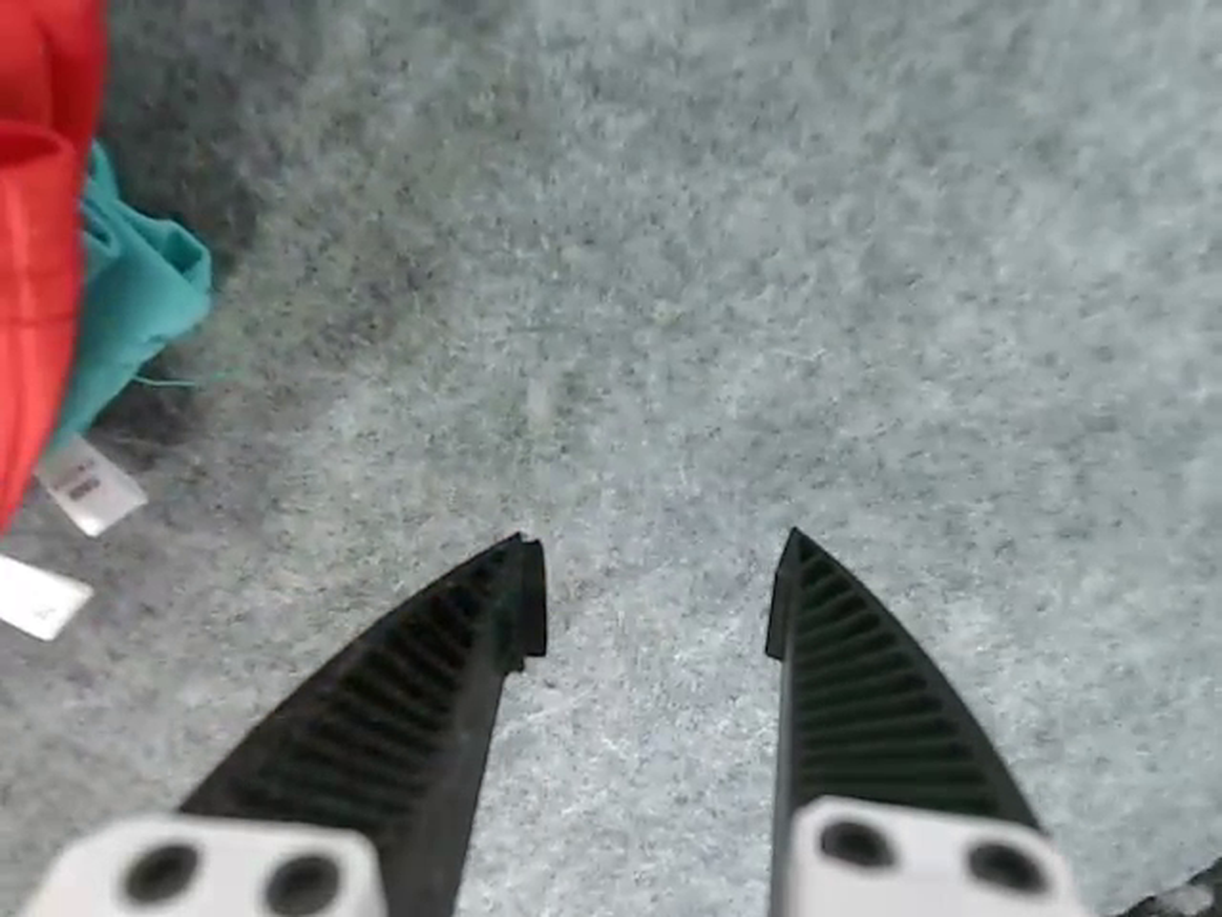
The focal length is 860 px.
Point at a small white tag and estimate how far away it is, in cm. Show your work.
Pixel: (90, 488)
Endpoints: (64, 511), (111, 464)
Span in the image = √((111 - 64)² + (511 - 464)²) = 66 px
True span ≈ 1.1 cm
Distance = focal length × true span / span in the image = 860 × 1.1 / 66 = 14.3 cm
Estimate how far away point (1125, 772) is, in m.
0.183
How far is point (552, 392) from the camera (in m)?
0.152
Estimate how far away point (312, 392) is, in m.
0.151
